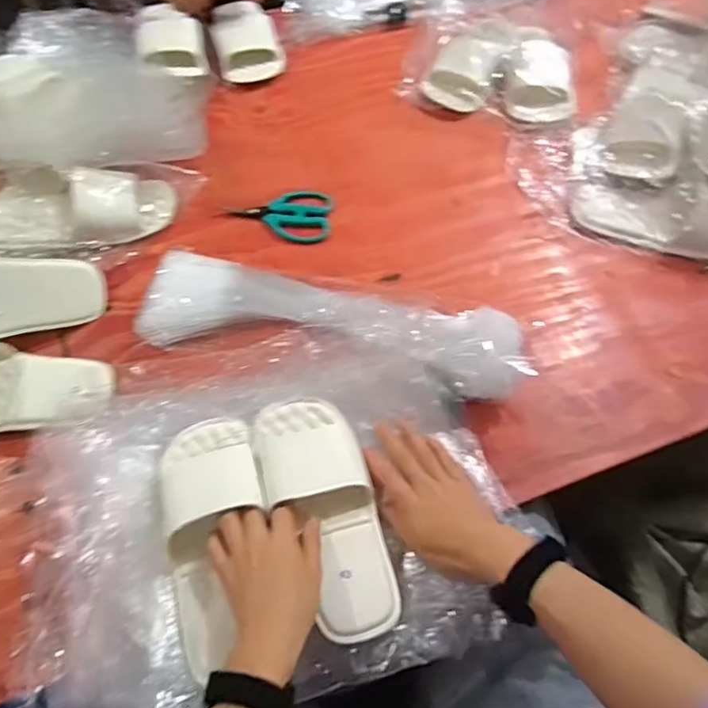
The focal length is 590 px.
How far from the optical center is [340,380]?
626mm

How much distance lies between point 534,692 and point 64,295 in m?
0.62

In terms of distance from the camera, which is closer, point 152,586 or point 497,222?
point 152,586

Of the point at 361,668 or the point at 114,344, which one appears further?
the point at 114,344

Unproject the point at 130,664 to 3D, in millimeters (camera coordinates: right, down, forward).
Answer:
(-182, 249, 484)

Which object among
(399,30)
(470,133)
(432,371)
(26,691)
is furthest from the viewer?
(399,30)

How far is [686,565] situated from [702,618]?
5.8 centimetres

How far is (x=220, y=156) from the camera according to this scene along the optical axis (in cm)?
78.9

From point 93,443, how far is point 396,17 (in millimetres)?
829

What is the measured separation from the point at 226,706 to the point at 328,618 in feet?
0.40

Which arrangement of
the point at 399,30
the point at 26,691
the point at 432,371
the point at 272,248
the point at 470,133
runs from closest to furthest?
the point at 26,691, the point at 432,371, the point at 272,248, the point at 470,133, the point at 399,30

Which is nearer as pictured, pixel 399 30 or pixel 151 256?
pixel 151 256

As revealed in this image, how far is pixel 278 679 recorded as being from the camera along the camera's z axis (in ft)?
1.38

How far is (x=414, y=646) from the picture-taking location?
509mm

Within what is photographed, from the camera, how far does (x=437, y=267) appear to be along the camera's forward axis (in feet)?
2.37

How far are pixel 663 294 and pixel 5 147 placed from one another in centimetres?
86.3

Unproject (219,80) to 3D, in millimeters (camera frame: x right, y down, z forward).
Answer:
(-205, -417, 866)

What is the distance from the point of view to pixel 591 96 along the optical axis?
0.88m

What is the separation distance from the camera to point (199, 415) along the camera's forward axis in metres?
0.61

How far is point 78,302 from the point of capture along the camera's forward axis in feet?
2.22

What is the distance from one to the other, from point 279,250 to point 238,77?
0.36 metres

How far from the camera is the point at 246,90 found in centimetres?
87.7

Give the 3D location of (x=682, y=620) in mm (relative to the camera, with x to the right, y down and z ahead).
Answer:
(389, 315, 733)
